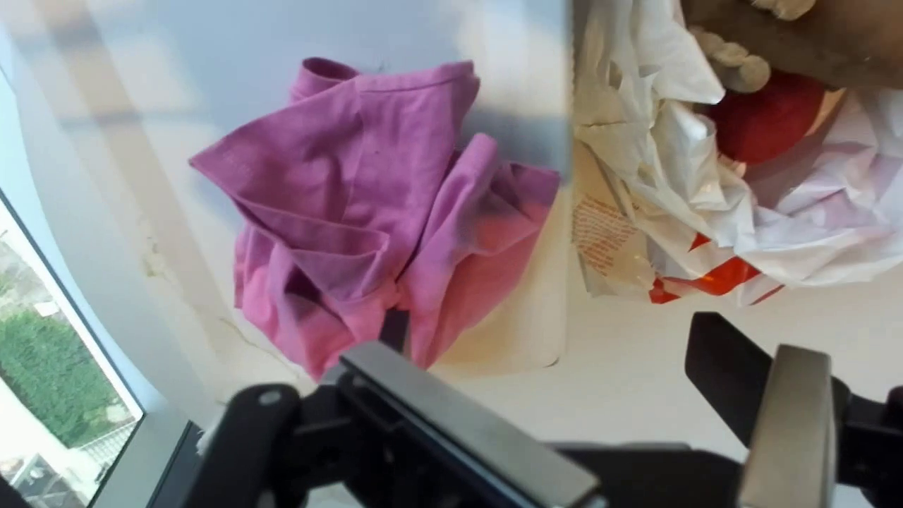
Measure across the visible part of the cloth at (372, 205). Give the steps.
Actual span ≈ 15.3 cm
Endpoints: (287, 107), (473, 323)
Span in pixels = √((473 − 287)² + (323 − 107)²) = 285 px
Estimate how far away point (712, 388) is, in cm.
14.8
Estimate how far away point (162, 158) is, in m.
0.293
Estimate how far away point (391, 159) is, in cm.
24.2
